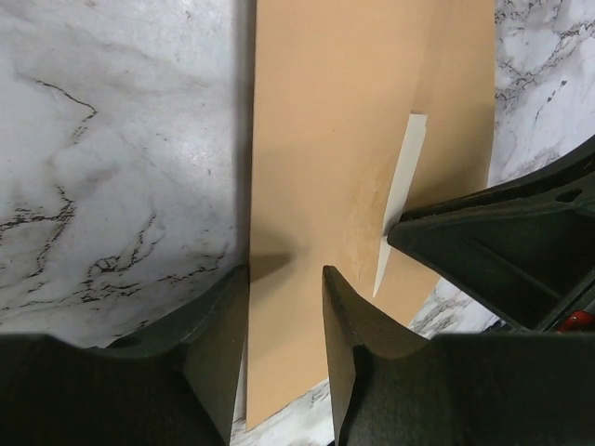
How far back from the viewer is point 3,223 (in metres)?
0.094

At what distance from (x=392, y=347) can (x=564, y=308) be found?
0.441ft

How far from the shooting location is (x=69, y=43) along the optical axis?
87 millimetres

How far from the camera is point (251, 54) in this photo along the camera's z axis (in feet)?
0.383

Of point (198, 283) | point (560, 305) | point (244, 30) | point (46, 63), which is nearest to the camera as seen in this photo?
point (46, 63)

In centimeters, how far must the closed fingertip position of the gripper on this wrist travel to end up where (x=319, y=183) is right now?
4.1

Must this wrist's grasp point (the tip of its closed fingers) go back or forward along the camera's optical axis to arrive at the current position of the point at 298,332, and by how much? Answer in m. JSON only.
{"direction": "forward", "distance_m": 0.040}

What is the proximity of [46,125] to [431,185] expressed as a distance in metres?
0.187

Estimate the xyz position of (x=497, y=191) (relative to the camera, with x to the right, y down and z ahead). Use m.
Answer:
(0.099, -0.018, 0.182)

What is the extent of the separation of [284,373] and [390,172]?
120 millimetres

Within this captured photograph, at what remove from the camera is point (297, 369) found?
0.204 m

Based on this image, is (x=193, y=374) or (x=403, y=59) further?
(x=403, y=59)

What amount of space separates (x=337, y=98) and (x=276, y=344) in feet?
0.390

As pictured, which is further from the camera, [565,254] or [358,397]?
[565,254]

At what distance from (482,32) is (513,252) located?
0.372ft

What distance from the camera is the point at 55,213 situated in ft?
0.329

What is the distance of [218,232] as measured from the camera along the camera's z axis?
0.137 meters

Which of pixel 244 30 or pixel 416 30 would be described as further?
pixel 416 30

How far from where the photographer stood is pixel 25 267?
101 mm

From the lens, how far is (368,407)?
6.2 centimetres

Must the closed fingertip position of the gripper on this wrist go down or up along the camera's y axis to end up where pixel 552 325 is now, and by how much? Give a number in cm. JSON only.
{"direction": "down", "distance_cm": 2.6}

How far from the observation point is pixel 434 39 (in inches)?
6.52

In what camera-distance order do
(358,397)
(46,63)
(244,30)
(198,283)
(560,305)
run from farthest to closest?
1. (560,305)
2. (198,283)
3. (244,30)
4. (46,63)
5. (358,397)

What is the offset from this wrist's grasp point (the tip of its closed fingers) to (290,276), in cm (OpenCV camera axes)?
(0.2, 0.4, 1.9)

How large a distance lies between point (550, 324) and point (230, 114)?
0.166 metres

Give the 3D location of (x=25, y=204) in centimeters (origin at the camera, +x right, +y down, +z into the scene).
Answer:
(-7.3, -0.6, 9.5)

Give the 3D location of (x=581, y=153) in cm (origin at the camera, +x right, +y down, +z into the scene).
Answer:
(13.2, -3.5, 16.9)
